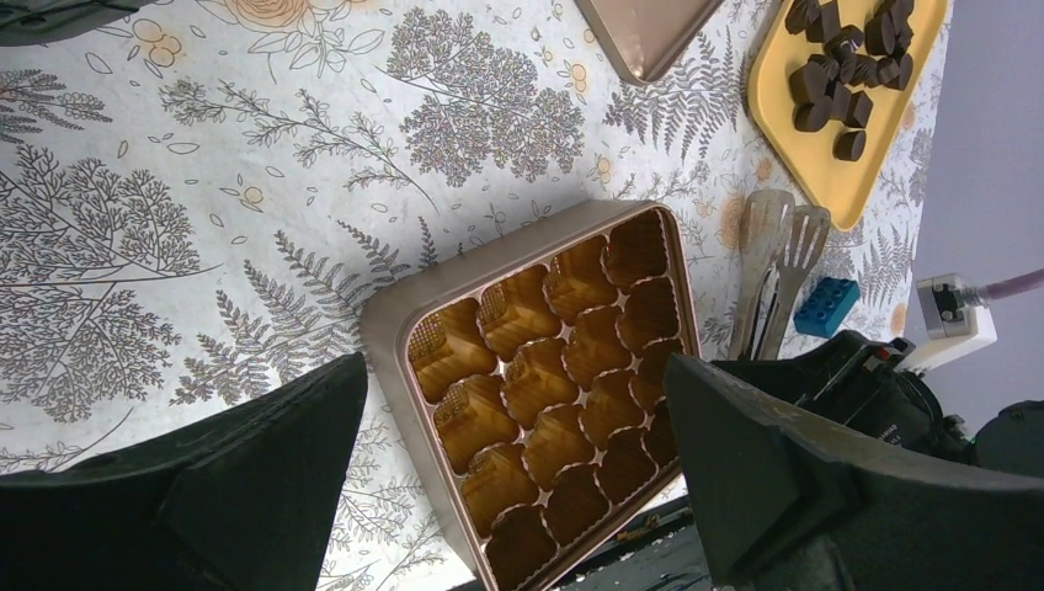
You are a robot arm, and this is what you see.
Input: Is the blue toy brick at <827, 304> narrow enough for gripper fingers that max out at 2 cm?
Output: nope
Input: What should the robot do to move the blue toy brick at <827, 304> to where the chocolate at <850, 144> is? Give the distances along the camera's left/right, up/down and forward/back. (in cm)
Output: 2 cm to the right, then 15 cm up, then 1 cm back
